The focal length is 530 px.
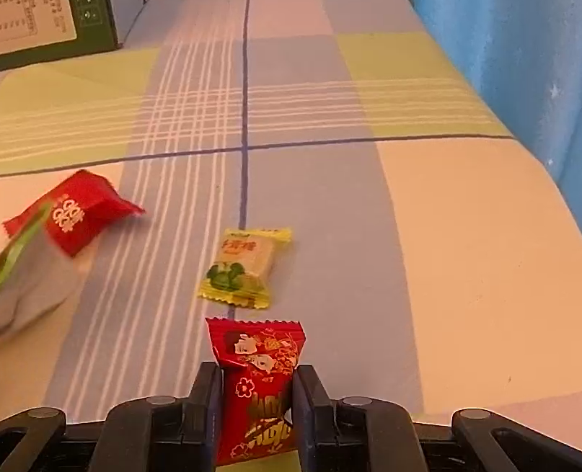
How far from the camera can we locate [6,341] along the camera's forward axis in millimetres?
216

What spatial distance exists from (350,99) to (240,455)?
0.272 meters

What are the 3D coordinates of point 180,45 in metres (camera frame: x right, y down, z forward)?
(-0.094, -0.165, 0.442)

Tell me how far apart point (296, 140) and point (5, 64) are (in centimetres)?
31.1

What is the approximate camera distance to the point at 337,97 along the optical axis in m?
0.354

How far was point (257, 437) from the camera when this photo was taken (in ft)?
0.437

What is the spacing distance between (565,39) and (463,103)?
40.0cm

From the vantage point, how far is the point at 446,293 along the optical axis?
0.227 m

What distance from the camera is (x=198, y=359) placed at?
0.208m

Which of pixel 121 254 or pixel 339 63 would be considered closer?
pixel 121 254

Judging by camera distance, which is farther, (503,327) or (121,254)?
(121,254)

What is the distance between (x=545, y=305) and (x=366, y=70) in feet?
0.762

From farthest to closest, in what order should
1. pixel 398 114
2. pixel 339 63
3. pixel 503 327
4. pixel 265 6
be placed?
pixel 265 6, pixel 339 63, pixel 398 114, pixel 503 327

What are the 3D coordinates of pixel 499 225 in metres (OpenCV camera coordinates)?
(0.104, -0.005, 0.257)

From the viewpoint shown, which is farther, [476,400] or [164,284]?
[164,284]

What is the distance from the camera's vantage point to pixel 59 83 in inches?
15.88

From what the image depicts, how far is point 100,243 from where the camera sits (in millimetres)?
261

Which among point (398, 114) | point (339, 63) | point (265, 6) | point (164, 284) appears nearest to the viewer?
point (164, 284)

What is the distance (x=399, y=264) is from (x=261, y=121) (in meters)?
0.143

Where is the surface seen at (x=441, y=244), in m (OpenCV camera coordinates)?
(0.071, 0.004, 0.249)

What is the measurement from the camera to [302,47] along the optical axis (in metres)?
0.423

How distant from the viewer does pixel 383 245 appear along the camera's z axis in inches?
9.87

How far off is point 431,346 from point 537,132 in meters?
0.631
